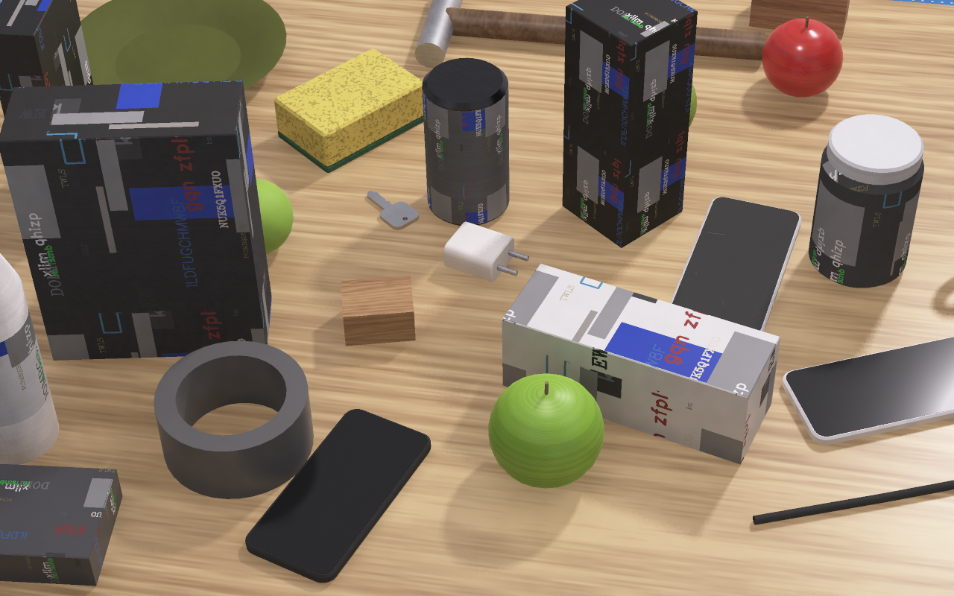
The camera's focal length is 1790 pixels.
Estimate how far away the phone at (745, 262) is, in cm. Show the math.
True span: about 7.4 cm
Opposite edges: (694, 244), (783, 275)
Span in the image = sqrt((783 - 694)^2 + (275 - 244)^2) = 94 px
Distance = focal length * true span / span in the image = 1790 * 7.4 / 94 = 140.9 cm
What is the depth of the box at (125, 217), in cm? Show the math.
True span: about 16.4 cm
Opposite edges: (20, 232), (257, 200)
Span in the image = sqrt((257 - 20)^2 + (232 - 200)^2) = 239 px
Distance = focal length * true span / span in the image = 1790 * 16.4 / 239 = 122.8 cm
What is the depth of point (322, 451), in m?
1.237
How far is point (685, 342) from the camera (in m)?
1.225
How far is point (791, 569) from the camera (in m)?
1.165
